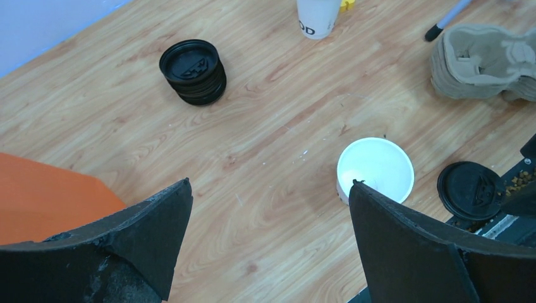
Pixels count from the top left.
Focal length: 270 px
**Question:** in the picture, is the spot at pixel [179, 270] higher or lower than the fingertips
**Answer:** lower

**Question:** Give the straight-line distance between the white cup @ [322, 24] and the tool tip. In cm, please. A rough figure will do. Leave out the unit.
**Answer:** 41

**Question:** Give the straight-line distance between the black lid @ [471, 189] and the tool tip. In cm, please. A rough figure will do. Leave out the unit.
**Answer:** 39

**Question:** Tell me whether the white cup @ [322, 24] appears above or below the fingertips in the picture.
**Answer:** above

